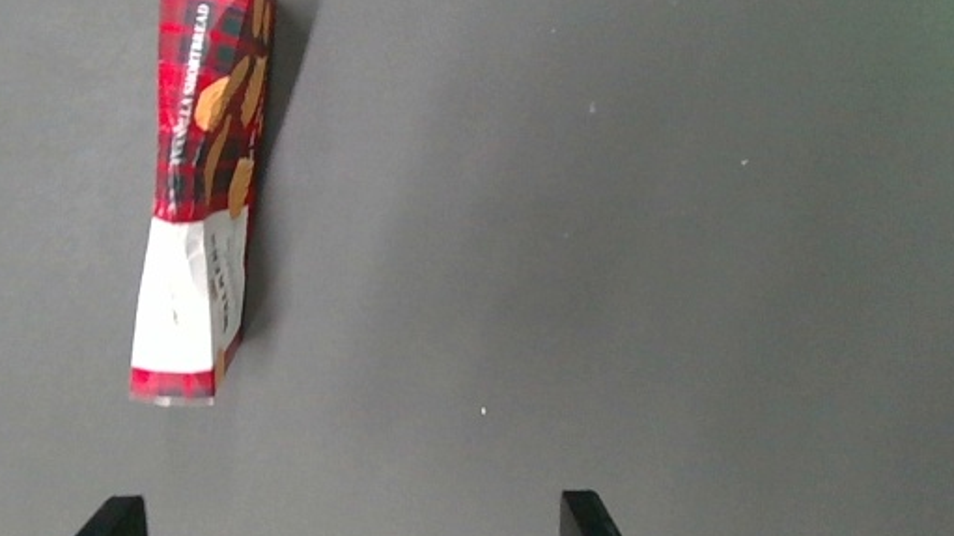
Find the gripper displacement, left-right and up-down in the camera view, that aligns it with the printed cardboard red cookie box at (x=206, y=170). [cm]
left 8.1 cm / up 6.9 cm
If we only count the gripper's forward direction, how far is the printed cardboard red cookie box at (x=206, y=170) from the fingertips? [cm]
19.8 cm
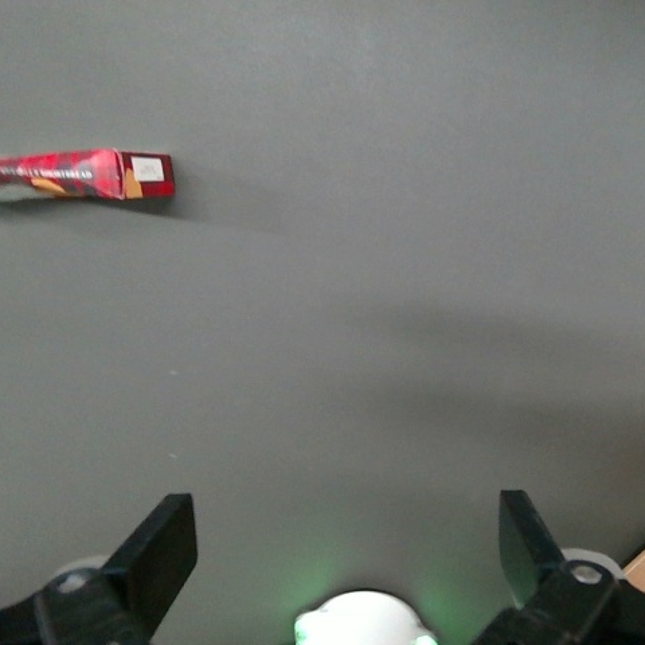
Find the gripper displacement, left-right and up-down in the camera view, that aligns it with the red cookie box at (x=73, y=175). [cm]
left 24.6 cm / up 13.5 cm
If we only count the gripper's forward direction, how far is the red cookie box at (x=73, y=175) from the fingertips? [cm]
30.0 cm
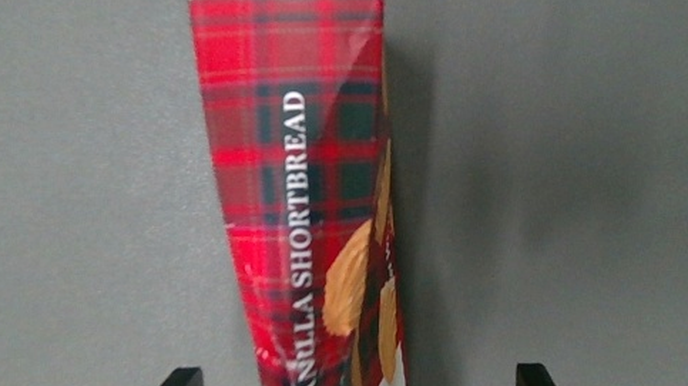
Find the gripper displacement, left-right and up-down in the camera view, that aligns it with the red cookie box at (x=315, y=245). [cm]
left 0.5 cm / up 4.9 cm
